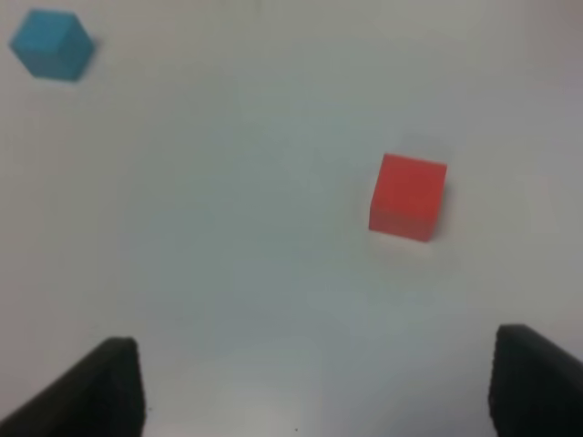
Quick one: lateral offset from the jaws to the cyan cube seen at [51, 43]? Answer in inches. It comes to 6.5 in to the left.
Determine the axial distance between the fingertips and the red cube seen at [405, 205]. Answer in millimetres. The red cube seen at [405, 205] is 197 mm ahead.
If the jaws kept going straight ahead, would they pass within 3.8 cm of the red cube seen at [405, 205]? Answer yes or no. No
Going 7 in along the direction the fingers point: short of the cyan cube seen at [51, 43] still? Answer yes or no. Yes
